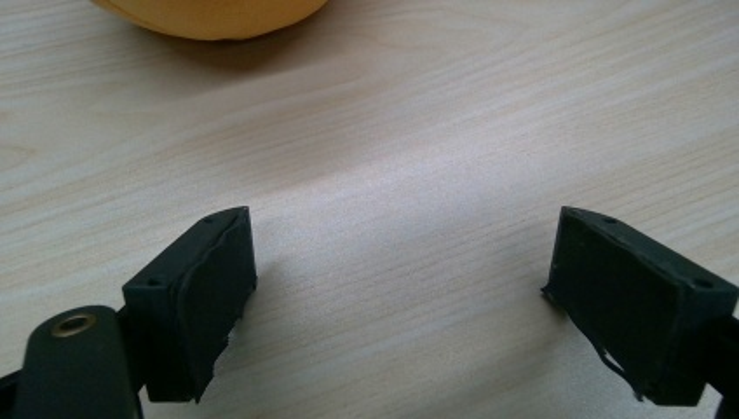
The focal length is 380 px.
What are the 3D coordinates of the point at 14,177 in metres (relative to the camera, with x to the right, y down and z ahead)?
(-0.116, -0.011, 0.123)

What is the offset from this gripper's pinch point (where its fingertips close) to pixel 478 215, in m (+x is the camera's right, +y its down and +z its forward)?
(0.023, -0.006, 0.001)

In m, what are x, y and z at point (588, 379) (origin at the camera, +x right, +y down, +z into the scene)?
(0.055, 0.043, 0.094)

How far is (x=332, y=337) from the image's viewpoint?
99 millimetres

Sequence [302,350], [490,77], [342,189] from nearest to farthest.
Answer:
[302,350], [342,189], [490,77]

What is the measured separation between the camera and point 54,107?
0.449 feet

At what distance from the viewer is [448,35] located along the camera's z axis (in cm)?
15.2

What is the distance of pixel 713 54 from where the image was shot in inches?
5.70

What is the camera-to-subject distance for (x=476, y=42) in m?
0.150

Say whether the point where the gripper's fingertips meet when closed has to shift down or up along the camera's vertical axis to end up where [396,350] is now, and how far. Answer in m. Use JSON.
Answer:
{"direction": "down", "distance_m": 0.029}

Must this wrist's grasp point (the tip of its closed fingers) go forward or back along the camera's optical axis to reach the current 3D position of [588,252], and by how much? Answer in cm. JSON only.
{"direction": "back", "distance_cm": 3.6}

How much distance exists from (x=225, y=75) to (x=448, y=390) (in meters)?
0.131

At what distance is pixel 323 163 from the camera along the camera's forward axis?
12.4 cm

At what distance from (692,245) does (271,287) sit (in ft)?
0.402

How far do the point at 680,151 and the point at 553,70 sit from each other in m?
0.050

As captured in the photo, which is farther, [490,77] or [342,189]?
[490,77]

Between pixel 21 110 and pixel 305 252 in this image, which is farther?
pixel 21 110

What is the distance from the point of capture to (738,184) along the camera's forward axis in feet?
0.388

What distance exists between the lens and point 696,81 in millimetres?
139

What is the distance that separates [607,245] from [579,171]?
58 mm

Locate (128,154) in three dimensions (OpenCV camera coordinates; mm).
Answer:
(-82, -19, 127)

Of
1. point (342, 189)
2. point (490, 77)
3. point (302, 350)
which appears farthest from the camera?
point (490, 77)

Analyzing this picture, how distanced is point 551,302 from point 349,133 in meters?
0.081

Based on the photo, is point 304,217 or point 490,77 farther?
point 490,77

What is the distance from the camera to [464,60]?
145 millimetres

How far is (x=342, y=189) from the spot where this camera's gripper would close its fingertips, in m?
0.024

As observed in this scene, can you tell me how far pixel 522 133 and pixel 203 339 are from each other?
11.3 centimetres
